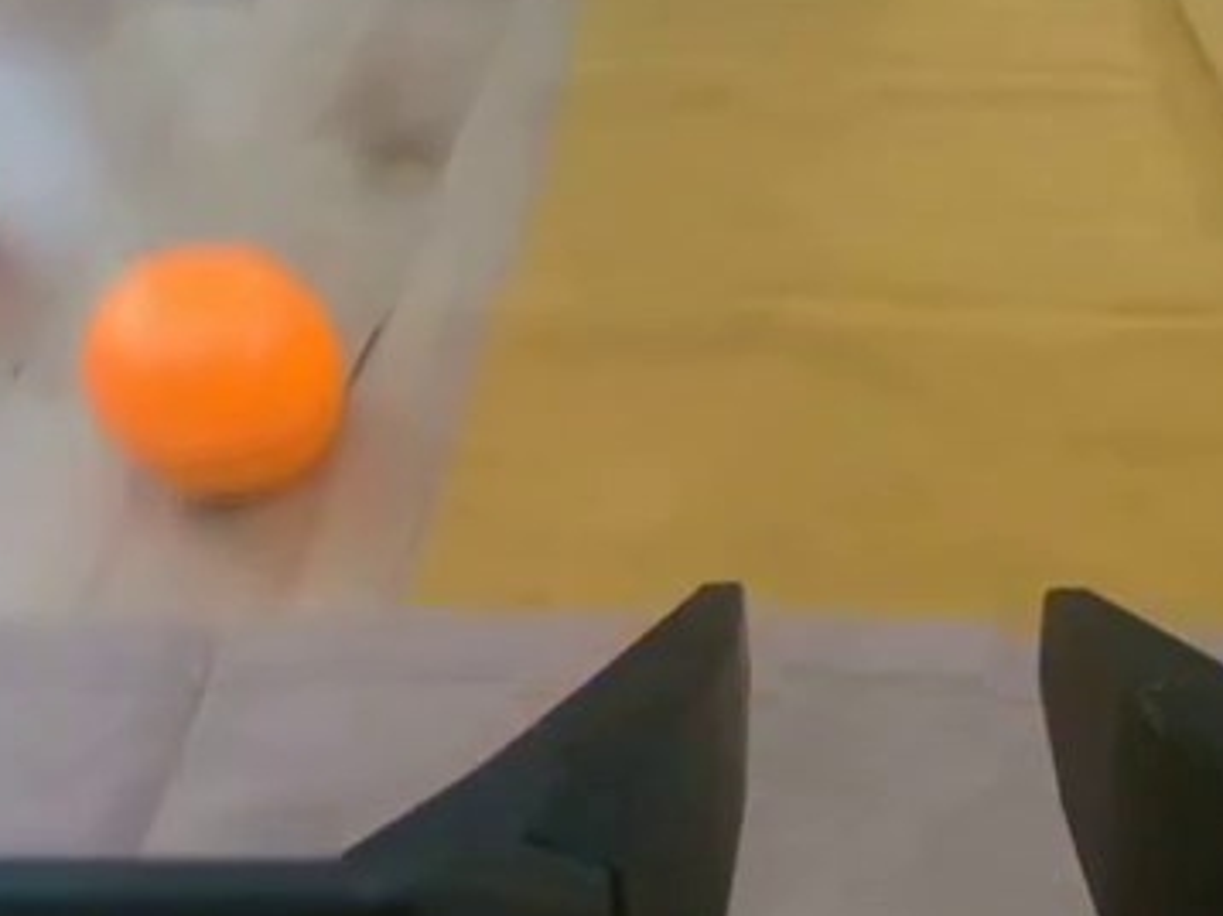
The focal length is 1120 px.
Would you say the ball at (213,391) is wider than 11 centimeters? nope
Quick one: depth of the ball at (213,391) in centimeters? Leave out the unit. 23.1
